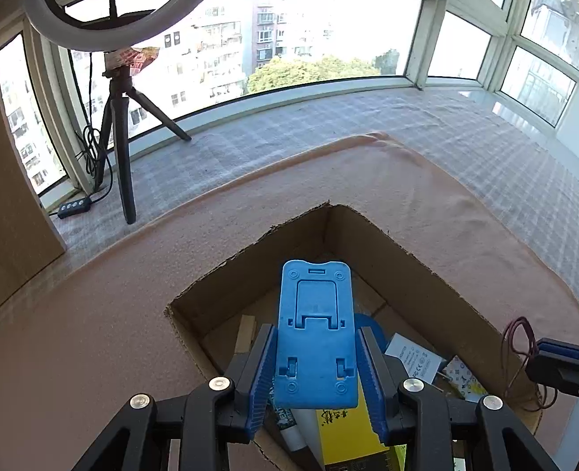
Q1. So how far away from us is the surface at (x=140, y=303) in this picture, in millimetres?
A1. 238 millimetres

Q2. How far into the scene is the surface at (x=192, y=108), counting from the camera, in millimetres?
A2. 458 millimetres

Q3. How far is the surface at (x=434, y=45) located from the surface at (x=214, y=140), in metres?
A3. 0.719 metres

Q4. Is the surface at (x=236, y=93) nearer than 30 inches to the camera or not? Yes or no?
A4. yes

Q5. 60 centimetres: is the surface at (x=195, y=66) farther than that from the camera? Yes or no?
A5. no

